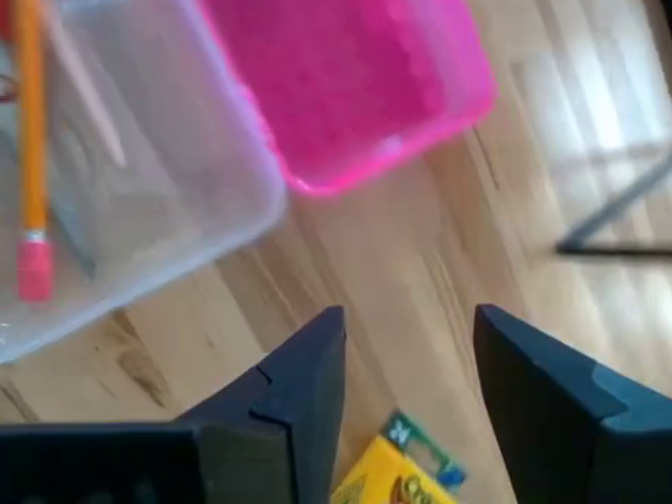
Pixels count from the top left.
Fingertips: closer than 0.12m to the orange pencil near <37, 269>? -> No.
